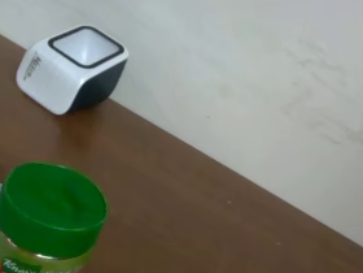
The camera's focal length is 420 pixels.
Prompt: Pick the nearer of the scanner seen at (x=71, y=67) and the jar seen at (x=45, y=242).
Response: The jar

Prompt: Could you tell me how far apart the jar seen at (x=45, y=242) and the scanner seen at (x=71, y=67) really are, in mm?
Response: 324 millimeters

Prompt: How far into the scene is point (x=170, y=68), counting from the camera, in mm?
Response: 623 millimeters

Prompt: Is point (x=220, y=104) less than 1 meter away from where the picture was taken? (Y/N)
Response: Y

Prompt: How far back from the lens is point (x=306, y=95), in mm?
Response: 586 millimeters

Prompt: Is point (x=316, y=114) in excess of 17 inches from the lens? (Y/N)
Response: Y

